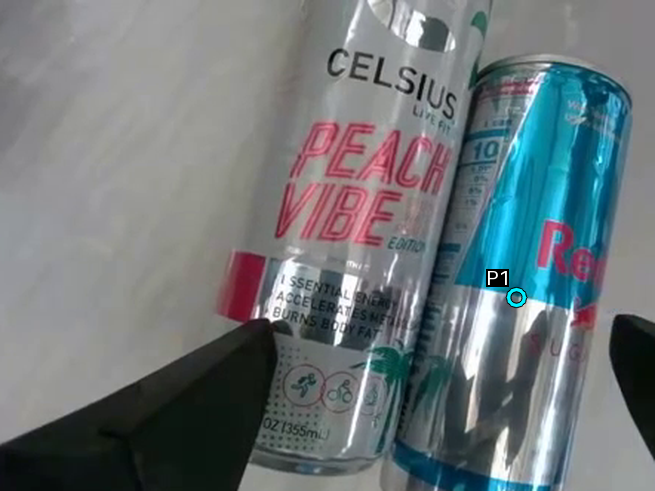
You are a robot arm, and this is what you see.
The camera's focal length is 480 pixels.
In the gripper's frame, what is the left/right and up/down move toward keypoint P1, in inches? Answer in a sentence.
The horizontal and vertical correction to target keypoint P1 is 0.7 in to the right and 0.3 in up.
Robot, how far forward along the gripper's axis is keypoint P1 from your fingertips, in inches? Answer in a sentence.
Moving straight along its axis, the tool tip reaches the level of keypoint P1 after 0.4 in.
